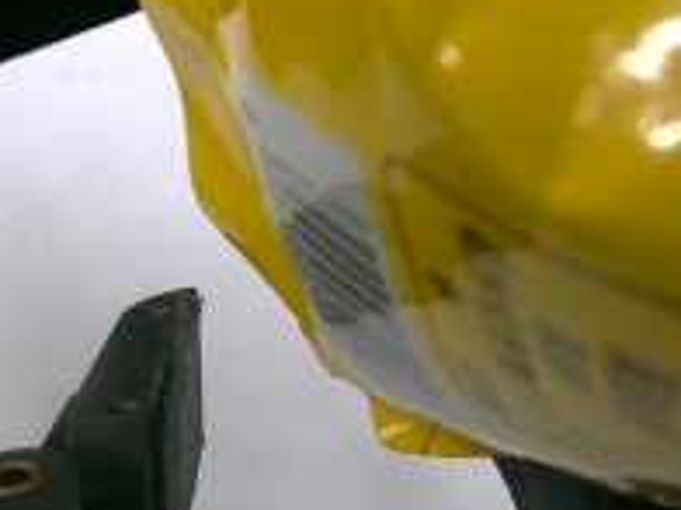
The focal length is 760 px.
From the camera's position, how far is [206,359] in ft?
0.722

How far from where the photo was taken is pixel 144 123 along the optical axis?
306 mm

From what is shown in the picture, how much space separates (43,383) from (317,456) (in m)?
0.089

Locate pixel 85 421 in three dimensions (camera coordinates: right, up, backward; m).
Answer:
(-0.025, -0.016, -0.072)

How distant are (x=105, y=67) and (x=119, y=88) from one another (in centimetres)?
2.0

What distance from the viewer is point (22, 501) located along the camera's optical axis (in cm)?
6.3

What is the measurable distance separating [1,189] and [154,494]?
24.8 cm

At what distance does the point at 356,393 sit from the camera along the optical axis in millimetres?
205

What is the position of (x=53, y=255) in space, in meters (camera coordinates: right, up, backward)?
(-0.101, 0.000, -0.259)

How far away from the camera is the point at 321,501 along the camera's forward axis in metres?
0.185

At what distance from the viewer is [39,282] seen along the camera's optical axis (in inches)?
9.84

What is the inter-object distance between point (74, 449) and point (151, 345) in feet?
0.064

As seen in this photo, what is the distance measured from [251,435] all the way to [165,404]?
12.7 cm

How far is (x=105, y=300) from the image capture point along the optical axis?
0.241m

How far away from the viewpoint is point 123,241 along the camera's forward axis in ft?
0.850

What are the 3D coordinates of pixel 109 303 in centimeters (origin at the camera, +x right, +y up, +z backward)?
(-7.5, -1.6, -24.0)

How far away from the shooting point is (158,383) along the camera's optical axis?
0.081 metres
